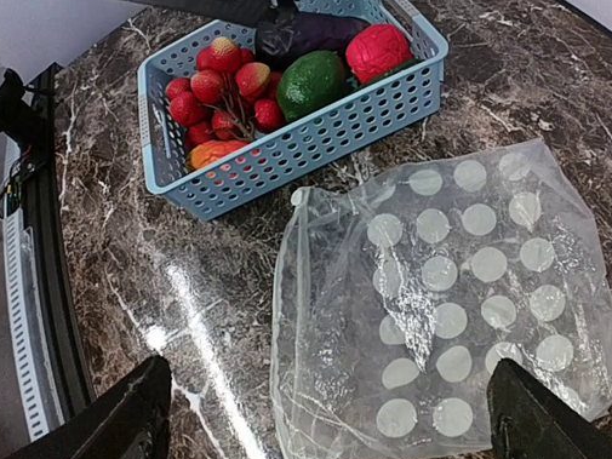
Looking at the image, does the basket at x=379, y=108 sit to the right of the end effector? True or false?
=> true
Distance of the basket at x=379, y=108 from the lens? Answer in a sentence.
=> It's roughly 0.367 m from the lens.
